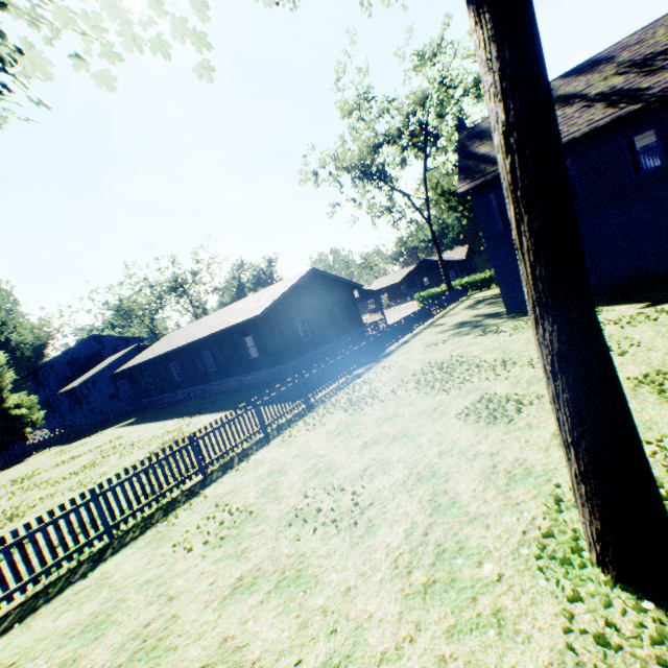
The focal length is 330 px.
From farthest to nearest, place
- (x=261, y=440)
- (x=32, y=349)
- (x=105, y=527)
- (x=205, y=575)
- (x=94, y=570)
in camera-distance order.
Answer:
(x=32, y=349), (x=261, y=440), (x=105, y=527), (x=94, y=570), (x=205, y=575)

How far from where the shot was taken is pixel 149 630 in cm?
456

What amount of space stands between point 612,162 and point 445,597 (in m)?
18.2

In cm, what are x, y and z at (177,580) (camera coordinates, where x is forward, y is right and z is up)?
(541, -253, -400)

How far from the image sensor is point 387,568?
4242 mm

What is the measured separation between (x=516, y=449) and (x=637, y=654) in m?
3.39

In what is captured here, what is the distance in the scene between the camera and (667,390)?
5949 millimetres

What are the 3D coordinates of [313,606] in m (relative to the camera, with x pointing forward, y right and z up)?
(4.05, -0.25, -3.31)

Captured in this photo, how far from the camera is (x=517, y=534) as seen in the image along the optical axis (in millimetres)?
4078

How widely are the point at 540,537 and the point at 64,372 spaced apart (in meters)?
48.9

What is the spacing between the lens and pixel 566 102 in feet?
53.8

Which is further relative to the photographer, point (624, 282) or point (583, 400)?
point (624, 282)

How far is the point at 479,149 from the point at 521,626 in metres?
21.4

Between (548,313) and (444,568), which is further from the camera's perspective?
(444,568)

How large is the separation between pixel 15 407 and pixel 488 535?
1554 inches

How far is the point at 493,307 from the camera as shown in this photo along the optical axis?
885 inches

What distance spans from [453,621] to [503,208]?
18.2 m

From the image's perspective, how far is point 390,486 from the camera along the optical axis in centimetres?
598

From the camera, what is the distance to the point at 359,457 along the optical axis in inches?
296

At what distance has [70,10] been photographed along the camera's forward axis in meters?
6.47

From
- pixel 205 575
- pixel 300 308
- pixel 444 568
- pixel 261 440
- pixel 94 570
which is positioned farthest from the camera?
pixel 300 308

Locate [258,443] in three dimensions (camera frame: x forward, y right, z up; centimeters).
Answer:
(1096, -248, -358)

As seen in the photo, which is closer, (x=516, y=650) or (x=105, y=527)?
(x=516, y=650)
